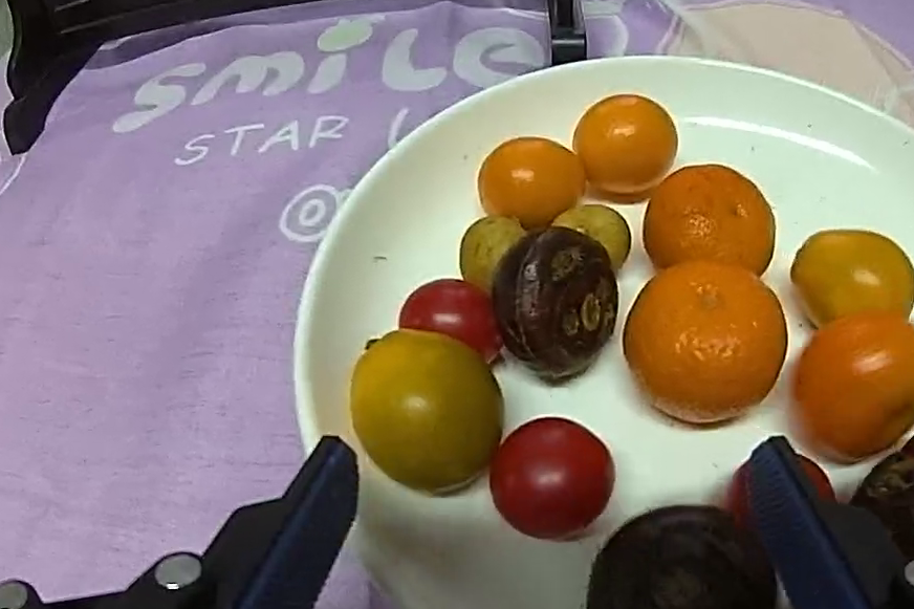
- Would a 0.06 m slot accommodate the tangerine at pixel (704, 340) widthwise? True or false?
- True
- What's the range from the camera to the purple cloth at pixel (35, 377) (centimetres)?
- Close to 18.7 cm.
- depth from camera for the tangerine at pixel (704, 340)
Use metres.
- Roughly 0.162 m.
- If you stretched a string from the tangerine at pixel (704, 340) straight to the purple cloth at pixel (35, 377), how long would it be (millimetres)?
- I'd say 240 mm.
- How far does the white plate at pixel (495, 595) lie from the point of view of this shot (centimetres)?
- 14.4 cm from the camera.
